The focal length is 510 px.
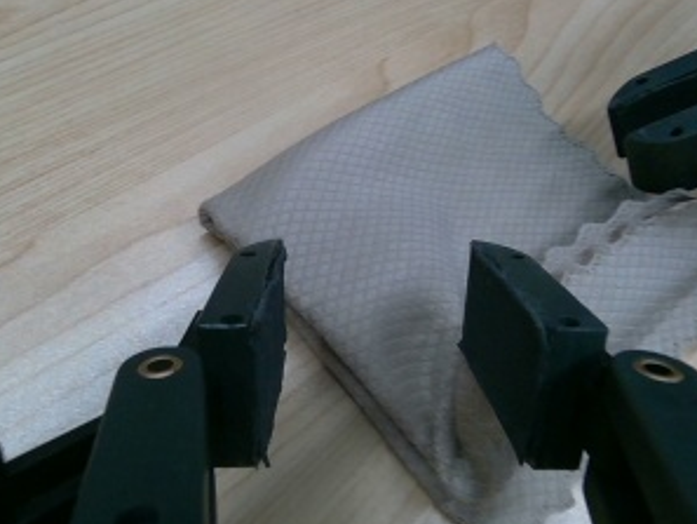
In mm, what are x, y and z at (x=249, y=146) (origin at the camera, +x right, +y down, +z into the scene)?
(-32, -37, 161)

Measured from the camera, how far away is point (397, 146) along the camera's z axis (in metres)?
0.16

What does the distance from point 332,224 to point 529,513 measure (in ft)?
0.25

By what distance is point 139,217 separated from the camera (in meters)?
0.14

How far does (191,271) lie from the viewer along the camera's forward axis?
0.446ft

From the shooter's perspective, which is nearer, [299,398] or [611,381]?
[611,381]

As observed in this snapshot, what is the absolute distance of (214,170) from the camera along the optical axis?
0.15 metres

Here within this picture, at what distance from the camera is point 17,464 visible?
0.198ft

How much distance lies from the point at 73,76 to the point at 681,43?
0.835 feet

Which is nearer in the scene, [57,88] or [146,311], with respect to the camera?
[146,311]

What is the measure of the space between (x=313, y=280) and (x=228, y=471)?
0.05m

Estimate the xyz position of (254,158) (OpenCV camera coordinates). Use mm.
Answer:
(-30, -33, 159)

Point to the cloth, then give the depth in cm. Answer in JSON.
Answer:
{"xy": [416, 207], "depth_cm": 13.9}

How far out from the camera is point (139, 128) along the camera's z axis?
0.16 meters

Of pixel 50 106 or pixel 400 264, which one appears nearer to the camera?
pixel 400 264

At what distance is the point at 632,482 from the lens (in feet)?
0.21

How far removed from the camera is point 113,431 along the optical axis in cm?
5.7

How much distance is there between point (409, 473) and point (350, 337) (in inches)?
1.37
